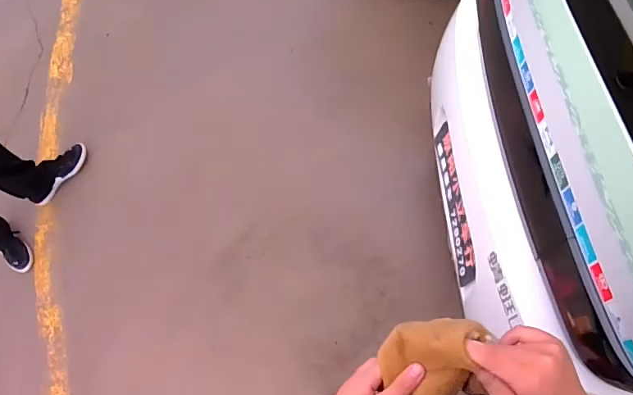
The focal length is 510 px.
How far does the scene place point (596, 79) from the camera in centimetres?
46.9

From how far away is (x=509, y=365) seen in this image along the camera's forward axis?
1.159 ft

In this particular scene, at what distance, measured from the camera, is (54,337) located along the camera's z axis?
1.471 m

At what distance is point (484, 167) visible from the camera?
0.794 m

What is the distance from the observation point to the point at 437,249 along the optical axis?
1.563 meters

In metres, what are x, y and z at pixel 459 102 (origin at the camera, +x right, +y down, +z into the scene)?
(0.253, -0.182, 0.886)

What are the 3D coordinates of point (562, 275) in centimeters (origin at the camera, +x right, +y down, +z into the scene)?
(32.8, 9.1, 61.4)

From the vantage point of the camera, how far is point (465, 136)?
85.5 cm

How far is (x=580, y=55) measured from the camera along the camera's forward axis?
494 millimetres

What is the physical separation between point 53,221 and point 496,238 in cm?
151.7

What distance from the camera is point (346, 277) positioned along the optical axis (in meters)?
1.420

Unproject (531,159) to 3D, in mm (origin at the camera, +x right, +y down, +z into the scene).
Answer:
(294, -65, 659)

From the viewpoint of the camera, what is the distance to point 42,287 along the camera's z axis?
158.2 centimetres

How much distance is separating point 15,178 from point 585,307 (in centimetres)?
169.7

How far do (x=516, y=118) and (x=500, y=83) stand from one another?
79 mm
